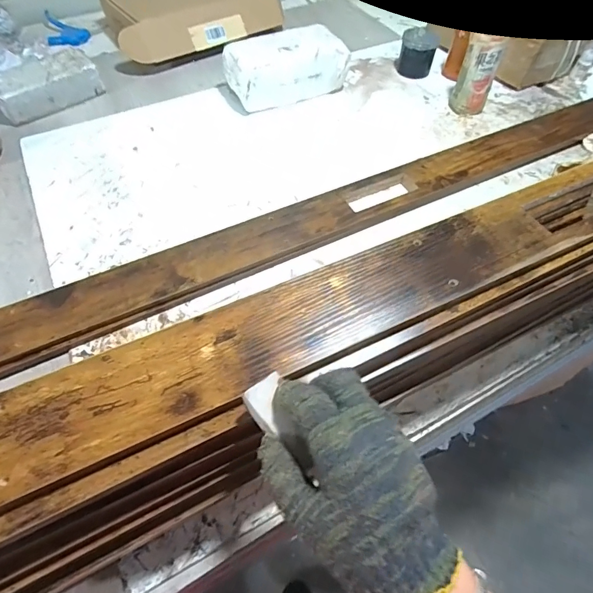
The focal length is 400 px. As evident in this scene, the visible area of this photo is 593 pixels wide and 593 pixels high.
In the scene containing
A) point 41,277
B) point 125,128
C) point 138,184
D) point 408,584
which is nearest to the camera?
point 408,584

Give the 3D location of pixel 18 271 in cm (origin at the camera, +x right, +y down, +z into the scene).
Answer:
(-43.2, -3.8, 62.0)

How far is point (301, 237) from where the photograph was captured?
62.2 centimetres

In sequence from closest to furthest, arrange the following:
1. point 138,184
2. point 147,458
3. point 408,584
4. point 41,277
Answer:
point 408,584
point 147,458
point 41,277
point 138,184

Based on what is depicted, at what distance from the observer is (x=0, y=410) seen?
0.301 meters

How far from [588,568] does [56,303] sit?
1.519 metres

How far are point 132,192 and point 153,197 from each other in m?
0.044

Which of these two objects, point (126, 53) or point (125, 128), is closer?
point (125, 128)

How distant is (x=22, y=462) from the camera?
28.0 cm

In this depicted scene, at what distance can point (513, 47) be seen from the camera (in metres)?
0.867

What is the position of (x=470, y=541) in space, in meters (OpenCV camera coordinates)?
(0.502, 0.706, 1.153)

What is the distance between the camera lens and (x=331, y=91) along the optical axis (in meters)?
0.880

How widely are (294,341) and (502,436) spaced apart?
4.262ft

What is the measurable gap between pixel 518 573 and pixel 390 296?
1.217 meters

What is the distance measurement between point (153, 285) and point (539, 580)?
133.2 cm

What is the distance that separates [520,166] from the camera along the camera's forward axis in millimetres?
749

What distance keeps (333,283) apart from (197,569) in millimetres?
316

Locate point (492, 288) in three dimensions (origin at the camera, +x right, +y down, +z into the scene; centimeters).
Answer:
(18.6, -0.7, 37.8)

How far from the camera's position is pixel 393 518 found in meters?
0.222

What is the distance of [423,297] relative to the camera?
1.177ft

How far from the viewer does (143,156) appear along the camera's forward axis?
0.771 m

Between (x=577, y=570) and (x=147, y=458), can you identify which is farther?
(x=577, y=570)

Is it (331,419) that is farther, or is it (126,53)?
(126,53)
